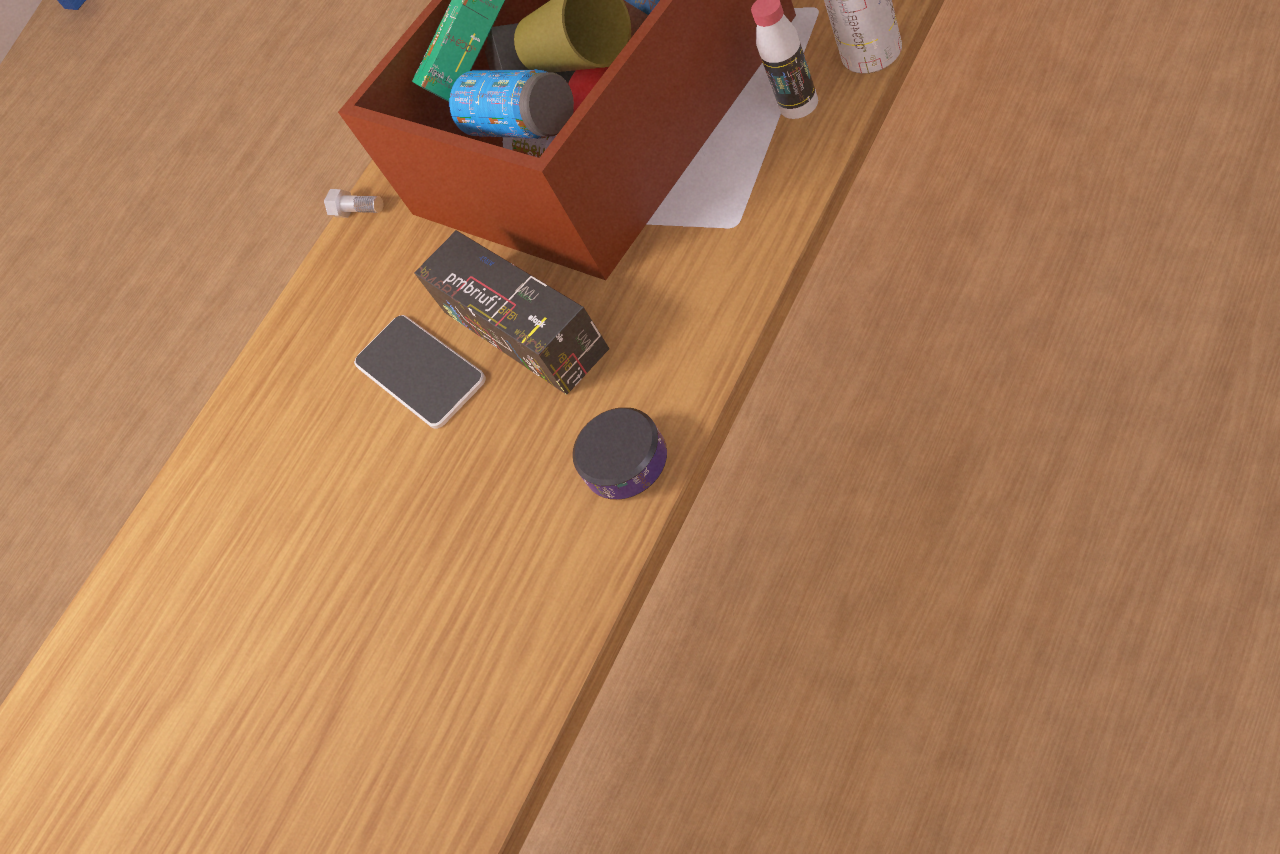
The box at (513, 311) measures 0.08 meters across.
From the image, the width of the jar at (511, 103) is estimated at 0.07 meters.
